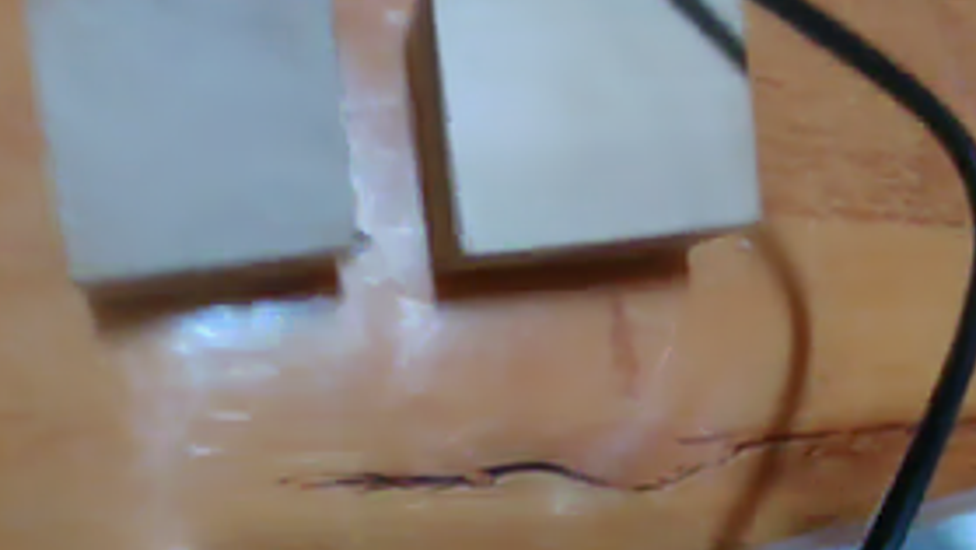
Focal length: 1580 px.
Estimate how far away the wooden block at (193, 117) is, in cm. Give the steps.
Real span ≈ 4.8 cm
Edges: (48, 138), (342, 96)
Span in pixels = √((342 − 48)² + (138 − 96)²) = 297 px
Distance = focal length × real span / span in pixels = 1580 × 4.8 / 297 = 25.5 cm
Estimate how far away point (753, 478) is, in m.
0.315
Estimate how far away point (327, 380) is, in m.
0.311
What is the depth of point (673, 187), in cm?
26.2
